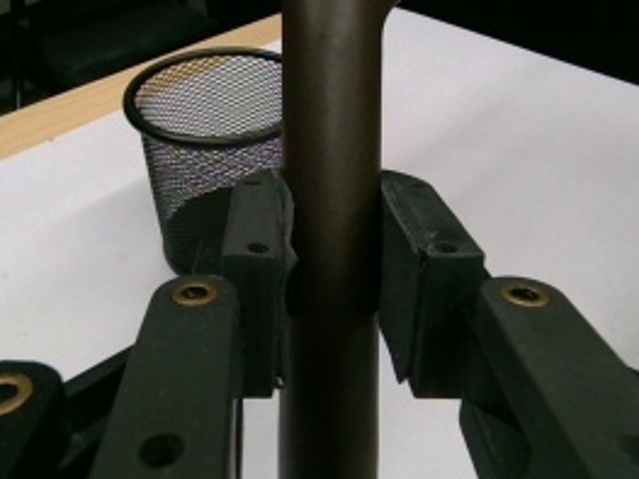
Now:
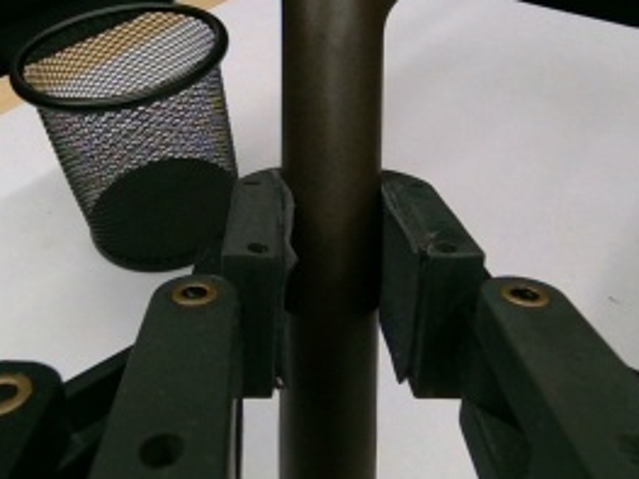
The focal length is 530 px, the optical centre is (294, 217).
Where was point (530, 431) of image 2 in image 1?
on the gripper
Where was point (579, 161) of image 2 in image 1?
[616, 221]
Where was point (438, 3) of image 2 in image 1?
[483, 57]
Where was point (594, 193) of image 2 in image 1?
[630, 252]
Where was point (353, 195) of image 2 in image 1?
on the gripper
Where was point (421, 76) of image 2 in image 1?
[468, 126]
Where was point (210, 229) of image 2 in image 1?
hidden
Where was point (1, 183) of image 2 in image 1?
[77, 195]
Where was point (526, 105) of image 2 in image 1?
[566, 163]
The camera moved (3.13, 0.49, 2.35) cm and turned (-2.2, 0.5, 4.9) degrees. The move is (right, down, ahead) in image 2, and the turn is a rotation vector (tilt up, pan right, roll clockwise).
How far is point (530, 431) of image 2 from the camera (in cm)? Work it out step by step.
Match in image 1: it moves with the camera, so can't triangulate
Depth ≈ 5.8 cm
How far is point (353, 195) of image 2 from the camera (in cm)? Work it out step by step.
Match in image 1: it moves with the camera, so can't triangulate
Depth ≈ 9.6 cm
